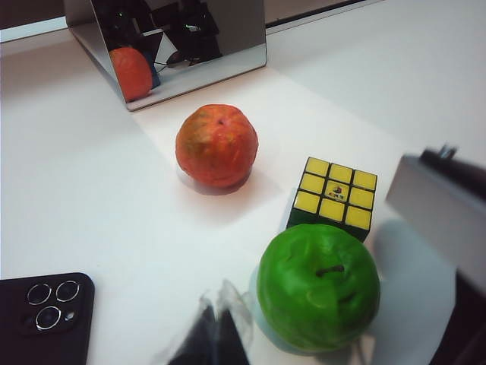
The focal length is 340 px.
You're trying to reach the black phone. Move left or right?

left

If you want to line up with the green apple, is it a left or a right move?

right

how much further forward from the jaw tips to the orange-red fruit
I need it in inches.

~8 in

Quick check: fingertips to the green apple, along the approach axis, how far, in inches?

~3 in

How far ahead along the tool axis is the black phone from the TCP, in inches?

~4 in

